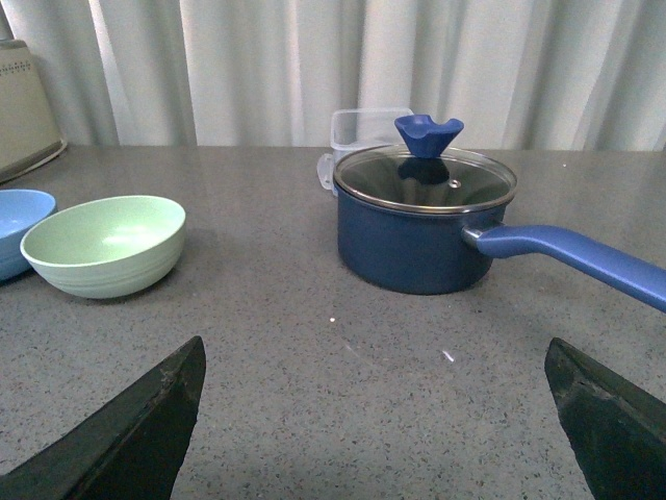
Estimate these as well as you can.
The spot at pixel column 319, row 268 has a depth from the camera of 42.0 cm.
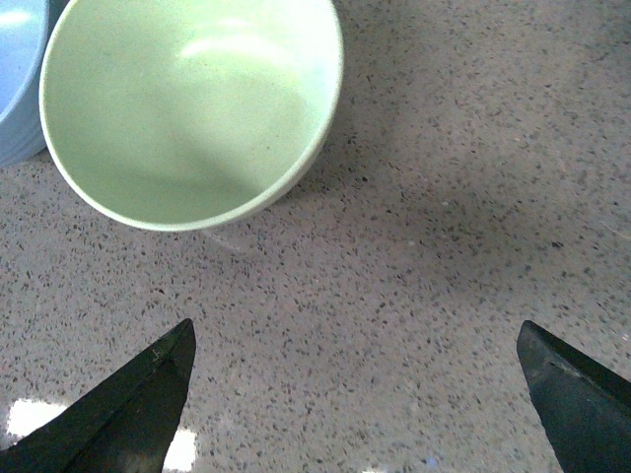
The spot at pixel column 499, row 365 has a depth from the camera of 18.3 cm.
